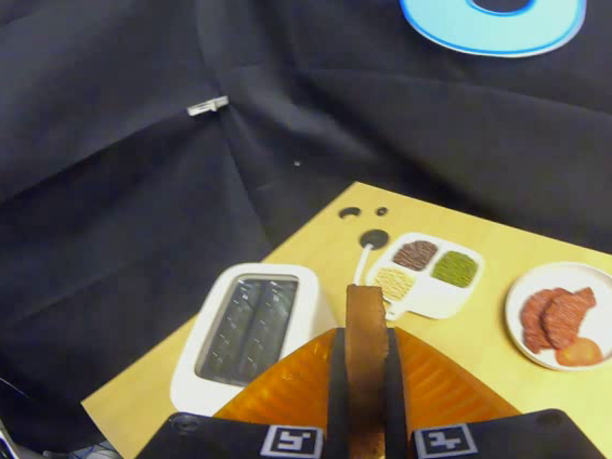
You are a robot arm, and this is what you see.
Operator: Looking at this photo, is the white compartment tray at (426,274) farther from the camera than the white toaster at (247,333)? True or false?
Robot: true
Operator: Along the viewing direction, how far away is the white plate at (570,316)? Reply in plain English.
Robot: Maybe 37.7 cm.
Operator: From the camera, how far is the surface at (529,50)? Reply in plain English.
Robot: Roughly 38.3 cm from the viewpoint.
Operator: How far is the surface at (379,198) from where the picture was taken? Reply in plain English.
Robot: I'd say 75.3 cm.
